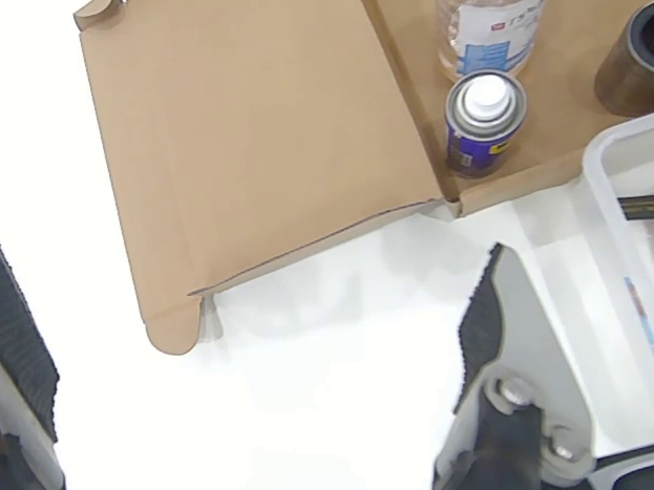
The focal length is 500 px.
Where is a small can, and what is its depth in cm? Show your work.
Position in the image: (485, 108)
Endpoints: (445, 123), (521, 123)
Span in the image = 521 - 445 = 76 px
True span ~ 4.1 cm
Depth = focal length * true span / span in the image = 500 * 4.1 / 76 = 27.0 cm
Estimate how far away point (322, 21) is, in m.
0.371
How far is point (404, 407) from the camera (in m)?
0.370
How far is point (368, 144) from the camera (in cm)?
34.7
